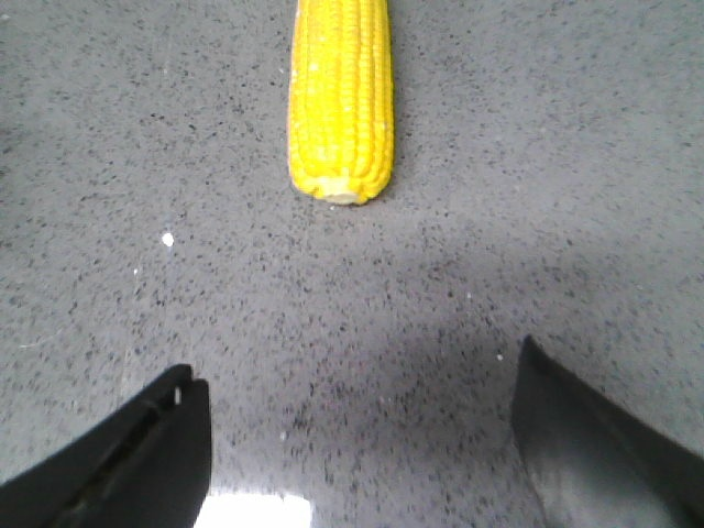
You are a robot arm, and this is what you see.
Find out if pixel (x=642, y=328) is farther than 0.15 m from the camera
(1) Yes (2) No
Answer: (1) Yes
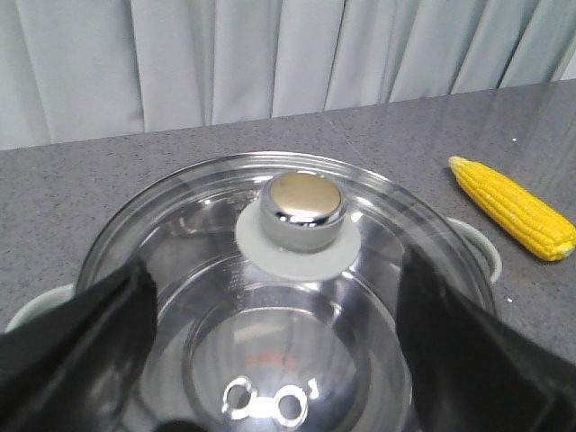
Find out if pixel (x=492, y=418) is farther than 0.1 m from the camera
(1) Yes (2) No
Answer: (2) No
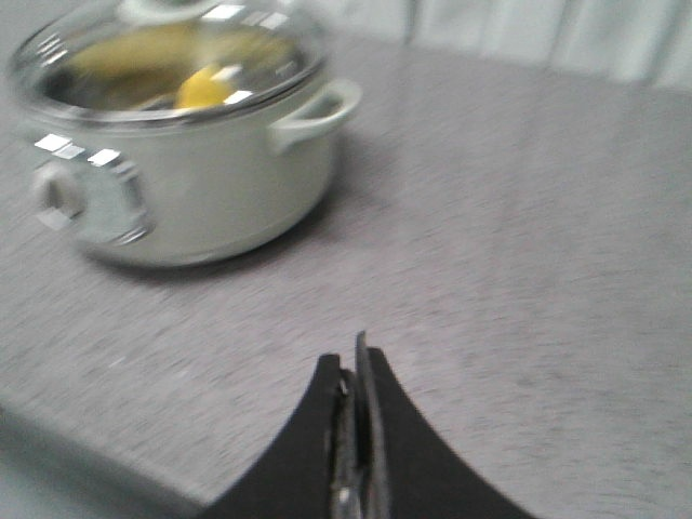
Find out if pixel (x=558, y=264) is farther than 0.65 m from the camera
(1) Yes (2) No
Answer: (2) No
